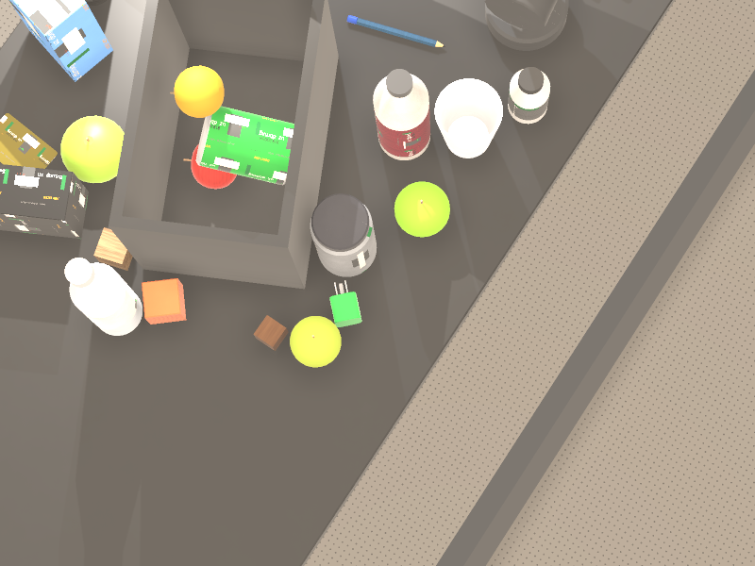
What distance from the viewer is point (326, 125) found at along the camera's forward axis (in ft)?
7.00

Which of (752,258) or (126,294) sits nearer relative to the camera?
(126,294)

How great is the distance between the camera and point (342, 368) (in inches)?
82.56

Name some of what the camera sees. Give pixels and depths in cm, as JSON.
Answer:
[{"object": "bottle", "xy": [402, 115], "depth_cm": 199.2}, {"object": "pencil", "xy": [394, 31], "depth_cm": 217.4}]

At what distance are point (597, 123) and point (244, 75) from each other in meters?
1.06

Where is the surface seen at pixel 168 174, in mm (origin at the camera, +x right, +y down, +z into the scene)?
(-258, -134, 2150)

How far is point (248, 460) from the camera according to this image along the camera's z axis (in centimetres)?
207.9

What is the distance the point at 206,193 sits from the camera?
2.15 metres

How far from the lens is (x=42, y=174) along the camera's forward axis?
2066mm

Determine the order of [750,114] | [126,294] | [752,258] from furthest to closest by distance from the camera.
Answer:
[752,258]
[126,294]
[750,114]

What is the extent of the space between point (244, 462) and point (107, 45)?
0.55 metres

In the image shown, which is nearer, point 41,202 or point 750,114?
point 750,114

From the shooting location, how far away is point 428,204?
2.07m

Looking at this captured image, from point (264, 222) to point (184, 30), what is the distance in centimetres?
25.2

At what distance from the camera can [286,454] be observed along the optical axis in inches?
81.83

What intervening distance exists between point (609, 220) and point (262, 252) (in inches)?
47.95

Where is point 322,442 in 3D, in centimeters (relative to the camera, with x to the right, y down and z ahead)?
(-6.6, 19.1, 207.9)

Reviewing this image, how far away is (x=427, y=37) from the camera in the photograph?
2179mm
